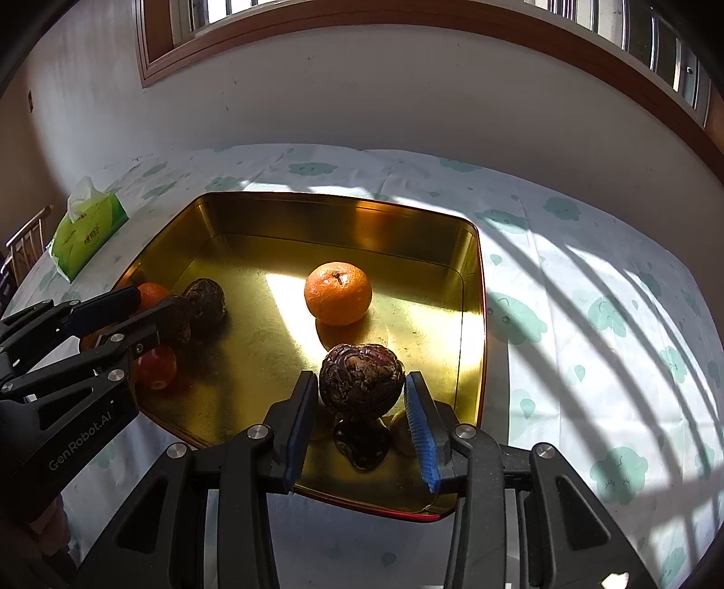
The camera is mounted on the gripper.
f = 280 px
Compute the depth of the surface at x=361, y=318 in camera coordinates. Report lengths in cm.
~18 cm

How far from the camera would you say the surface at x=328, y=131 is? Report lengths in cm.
~48 cm

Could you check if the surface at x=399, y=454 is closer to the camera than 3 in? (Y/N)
N

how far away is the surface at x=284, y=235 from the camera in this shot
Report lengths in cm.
~23 cm

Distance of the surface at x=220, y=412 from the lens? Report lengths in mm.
~143 mm

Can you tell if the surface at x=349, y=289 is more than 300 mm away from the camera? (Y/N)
N

